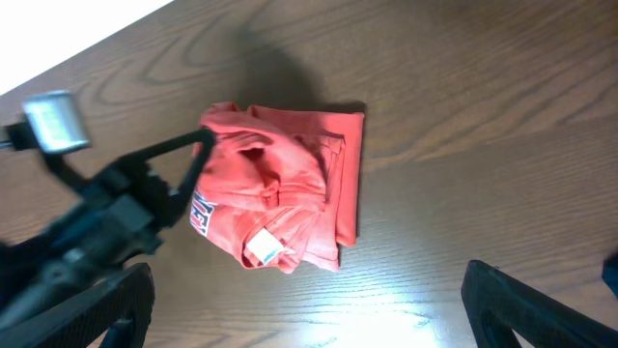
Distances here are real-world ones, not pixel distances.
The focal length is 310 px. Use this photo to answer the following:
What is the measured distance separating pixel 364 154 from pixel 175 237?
0.32 metres

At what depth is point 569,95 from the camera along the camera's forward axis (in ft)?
1.04

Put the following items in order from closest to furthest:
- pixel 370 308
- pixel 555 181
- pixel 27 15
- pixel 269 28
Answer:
1. pixel 555 181
2. pixel 370 308
3. pixel 269 28
4. pixel 27 15

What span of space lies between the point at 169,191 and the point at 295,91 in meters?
0.23

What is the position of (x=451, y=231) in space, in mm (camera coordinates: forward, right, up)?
(352, 164, -67)

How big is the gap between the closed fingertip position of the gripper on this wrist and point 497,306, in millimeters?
52

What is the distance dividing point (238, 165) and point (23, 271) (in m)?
0.21

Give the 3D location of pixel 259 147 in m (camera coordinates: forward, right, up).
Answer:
(0.362, -0.054, 0.029)

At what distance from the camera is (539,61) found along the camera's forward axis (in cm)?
32.7

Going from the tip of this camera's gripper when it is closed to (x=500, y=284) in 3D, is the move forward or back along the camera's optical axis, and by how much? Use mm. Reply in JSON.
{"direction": "back", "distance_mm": 17}

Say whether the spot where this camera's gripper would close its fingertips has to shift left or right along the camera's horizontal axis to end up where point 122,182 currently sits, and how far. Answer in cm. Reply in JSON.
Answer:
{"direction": "left", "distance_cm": 12.8}

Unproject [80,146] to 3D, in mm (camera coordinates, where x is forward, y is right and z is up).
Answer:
(226, -164, 19)

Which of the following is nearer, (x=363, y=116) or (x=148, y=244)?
(x=148, y=244)

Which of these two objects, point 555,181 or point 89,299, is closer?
point 89,299

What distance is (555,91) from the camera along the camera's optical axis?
32.1cm

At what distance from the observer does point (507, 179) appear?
33.4 cm

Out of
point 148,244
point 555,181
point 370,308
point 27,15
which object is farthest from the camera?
point 27,15

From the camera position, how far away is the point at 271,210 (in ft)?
1.27

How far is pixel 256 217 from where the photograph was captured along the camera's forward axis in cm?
39.6

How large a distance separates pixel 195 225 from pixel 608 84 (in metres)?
0.49

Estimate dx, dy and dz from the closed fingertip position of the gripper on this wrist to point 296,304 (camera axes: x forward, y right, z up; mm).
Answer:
(321, -12, -140)

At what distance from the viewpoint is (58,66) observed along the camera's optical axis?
1.988 ft

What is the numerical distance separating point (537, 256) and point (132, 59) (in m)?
0.64

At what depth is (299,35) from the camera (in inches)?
16.77

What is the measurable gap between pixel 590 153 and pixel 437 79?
6.54 inches

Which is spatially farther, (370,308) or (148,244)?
(370,308)

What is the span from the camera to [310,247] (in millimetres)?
390
